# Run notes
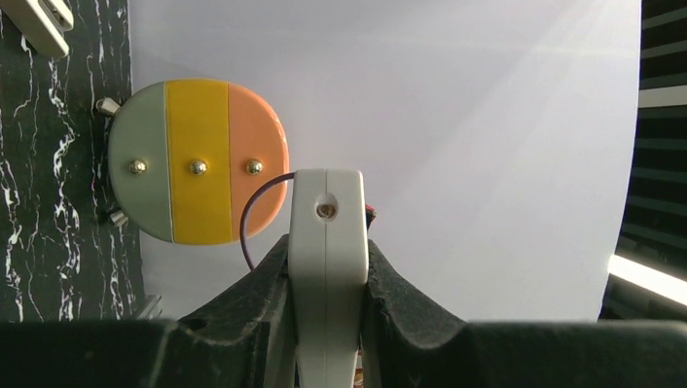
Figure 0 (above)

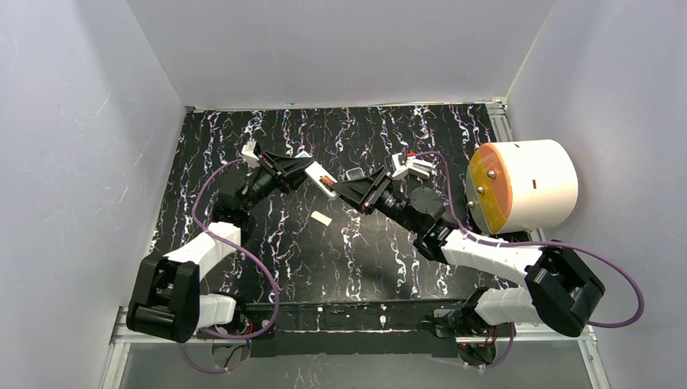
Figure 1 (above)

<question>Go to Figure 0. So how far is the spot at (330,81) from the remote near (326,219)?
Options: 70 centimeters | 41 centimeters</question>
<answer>70 centimeters</answer>
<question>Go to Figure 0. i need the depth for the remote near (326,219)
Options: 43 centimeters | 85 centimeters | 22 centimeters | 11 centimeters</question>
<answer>11 centimeters</answer>
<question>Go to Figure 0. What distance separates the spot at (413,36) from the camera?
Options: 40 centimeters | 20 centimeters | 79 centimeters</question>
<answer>79 centimeters</answer>
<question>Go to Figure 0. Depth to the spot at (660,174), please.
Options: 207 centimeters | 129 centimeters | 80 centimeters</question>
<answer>207 centimeters</answer>
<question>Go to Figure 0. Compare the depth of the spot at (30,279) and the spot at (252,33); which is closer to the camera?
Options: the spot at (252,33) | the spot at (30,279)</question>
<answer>the spot at (30,279)</answer>
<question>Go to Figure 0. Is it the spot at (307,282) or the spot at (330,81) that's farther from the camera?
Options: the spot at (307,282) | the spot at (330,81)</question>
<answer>the spot at (330,81)</answer>
